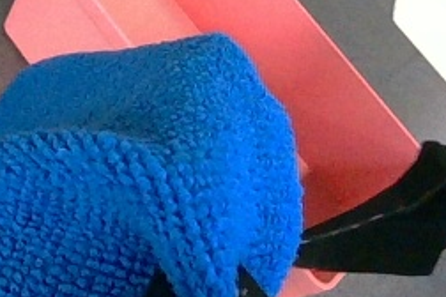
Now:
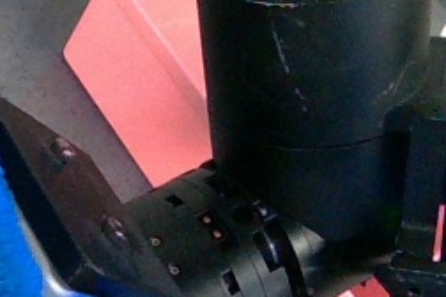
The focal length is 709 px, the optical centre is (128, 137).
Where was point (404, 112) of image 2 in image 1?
moved
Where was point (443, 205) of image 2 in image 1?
moved
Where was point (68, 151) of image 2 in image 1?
moved
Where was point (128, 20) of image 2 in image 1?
out of view
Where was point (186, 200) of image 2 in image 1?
moved
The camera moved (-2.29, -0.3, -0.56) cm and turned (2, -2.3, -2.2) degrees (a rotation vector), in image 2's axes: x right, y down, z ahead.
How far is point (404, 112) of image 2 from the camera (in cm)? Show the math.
Match in image 1: it moved, so can't triangulate
Depth ≈ 18.1 cm
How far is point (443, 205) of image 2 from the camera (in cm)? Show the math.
Match in image 1: it moved, so can't triangulate
Depth ≈ 18.8 cm
